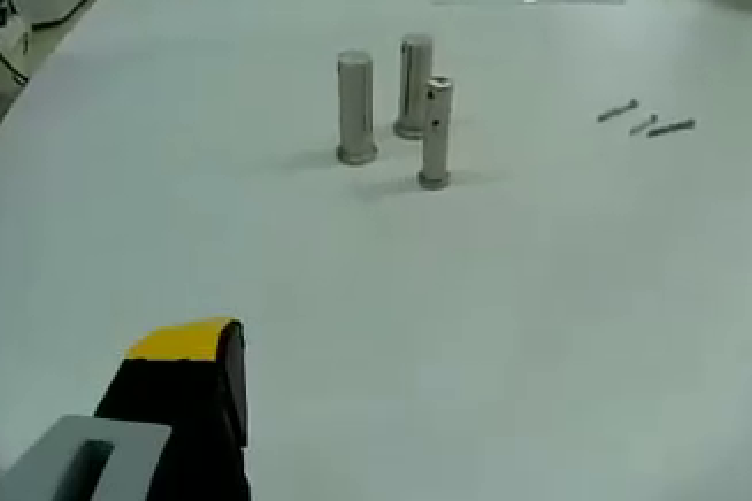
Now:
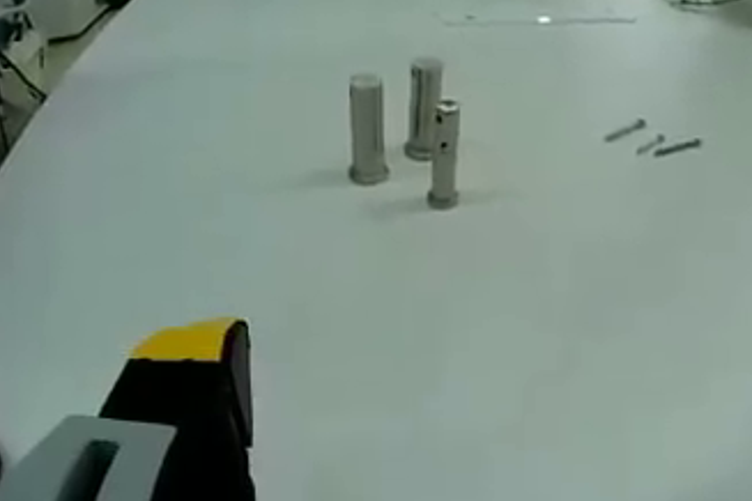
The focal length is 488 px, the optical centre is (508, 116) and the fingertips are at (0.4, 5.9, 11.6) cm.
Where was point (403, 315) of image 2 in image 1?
[394, 301]
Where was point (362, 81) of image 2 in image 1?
[350, 58]
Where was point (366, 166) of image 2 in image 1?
[354, 146]
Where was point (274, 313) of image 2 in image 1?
[263, 297]
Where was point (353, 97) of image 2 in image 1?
[341, 75]
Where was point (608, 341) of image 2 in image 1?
[601, 327]
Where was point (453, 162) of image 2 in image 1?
[445, 141]
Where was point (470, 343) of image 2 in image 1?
[463, 329]
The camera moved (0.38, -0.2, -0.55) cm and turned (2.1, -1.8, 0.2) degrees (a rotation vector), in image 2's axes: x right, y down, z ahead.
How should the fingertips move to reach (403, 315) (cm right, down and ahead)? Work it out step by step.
Same point in image 1: (394, 301)
Lens distortion: too large to triangulate
Depth ≈ 20.5 cm
Right of the camera ≈ -4.8 cm
Down from the camera ≈ 9.1 cm
Offset = (right, down, depth) − fingertips = (-4.8, 9.1, 20.5) − (0.4, 5.9, 11.6) = (-5.2, 3.2, 8.9) cm
Would closing now pinch that exact spot? no
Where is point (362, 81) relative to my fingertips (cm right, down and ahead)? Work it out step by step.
Same point in image 1: (350, 58)
Lens distortion: small
Without the rotation = (350, 58) rotated by (-2.1, 1.8, -0.2) degrees = (367, 77)
Disparity in x = 367 − 362 = 5 px, too small to triangulate
Depth ≈ 26.6 cm
Right of the camera ≈ -8.3 cm
Down from the camera ≈ -2.0 cm
Offset = (right, down, depth) − fingertips = (-8.3, -2.0, 26.6) − (0.4, 5.9, 11.6) = (-8.7, -7.9, 15.0) cm
Would closing now pinch that exact spot? no
